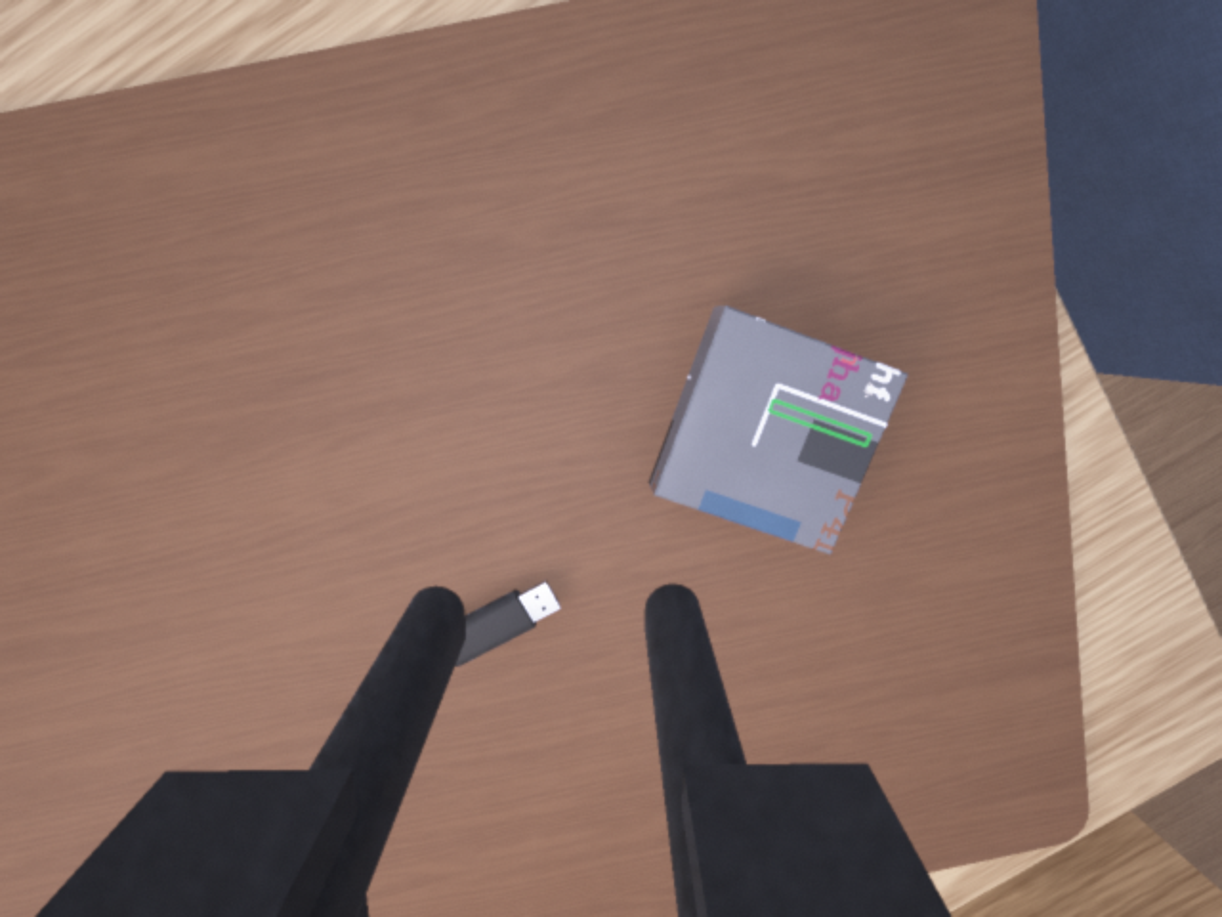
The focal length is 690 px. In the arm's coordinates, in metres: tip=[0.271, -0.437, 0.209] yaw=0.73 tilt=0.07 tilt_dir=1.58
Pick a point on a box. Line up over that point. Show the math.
Box: pixel (774, 428)
Going straight down, the gripper lands at: (564, 470)
Gap right in the picture ≈ 0.075 m
Gap up in the picture ≈ 0.019 m
Picture right, in the arm's axes = (cos(yaw), sin(yaw)) = (cos(0.73), sin(0.73)) = (0.745, 0.667)
Picture up, in the arm's axes = (-sin(yaw), cos(yaw)) = (-0.667, 0.745)
Move = gap right × picture right + gap up × picture up = 0.075 × (0.745, 0.667) + 0.019 × (-0.667, 0.745) = (0.043, 0.064) m
New position = tip + move = (0.271, -0.437) + (0.043, 0.064) = (0.314, -0.373) m
Distance to move = √(0.043² + 0.064²) = 0.077 m
Lined up before moving (within 0.02 m)? 0.077 ≥ 0.02, so no
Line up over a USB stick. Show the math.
USB stick: pixel (506, 619)
Going straight down, the gripper lands at: (564, 470)
Gap right in the picture ≈ -0.023 m
Gap up in the picture ≈ -0.057 m
Picture right, in the arm's axes = (cos(yaw), sin(yaw)) = (cos(0.73), sin(0.73)) = (0.745, 0.667)
Picture up, in the arm's axes = (-sin(yaw), cos(yaw)) = (-0.667, 0.745)
Move = gap right × picture right + gap up × picture up = -0.023 × (0.745, 0.667) + (-0.057) × (-0.667, 0.745) = (0.021, -0.058) m
New position = tip + move = (0.271, -0.437) + (0.021, -0.058) = (0.292, -0.495) m
Distance to move = √(0.021² + (-0.058)²) = 0.062 m
Lined up before moving (within 0.02 m)? 0.062 ≥ 0.02, so no
